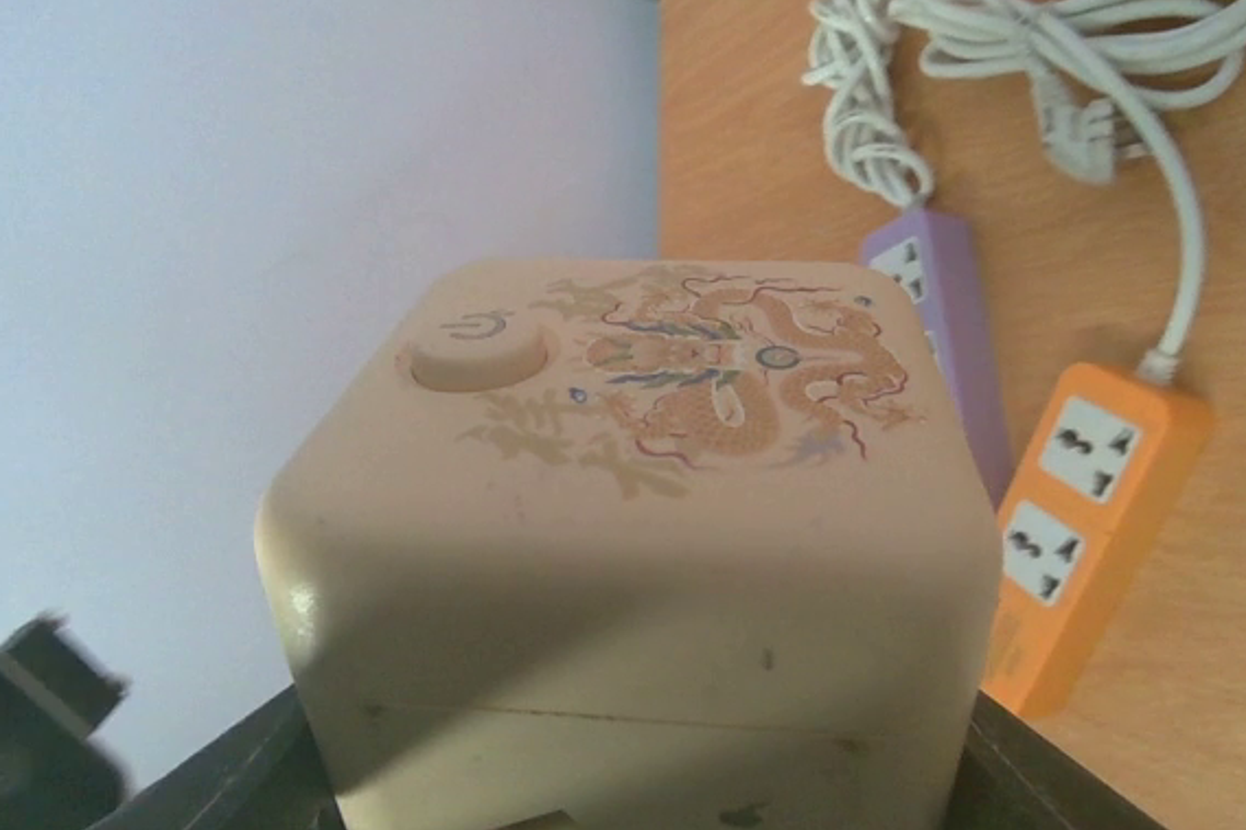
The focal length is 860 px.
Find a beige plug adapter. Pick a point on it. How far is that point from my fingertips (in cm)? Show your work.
Where the fingertips would meet: pixel (638, 717), depth ≈ 9.5 cm
Beige plug adapter: pixel (631, 550), depth ≈ 5.9 cm
Forward = object depth − fingertip depth = 5.9 − 9.5 = -3.6 cm
Right of the fingertips ≈ -0.1 cm
Down from the fingertips ≈ -2.4 cm
Distance = √(forward² + right² + down²) = √((-3.6)² + (-0.1)² + (-2.4)²) = 4.3 cm
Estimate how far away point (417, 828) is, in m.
0.072
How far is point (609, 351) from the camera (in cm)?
8.0
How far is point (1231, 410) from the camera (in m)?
0.324
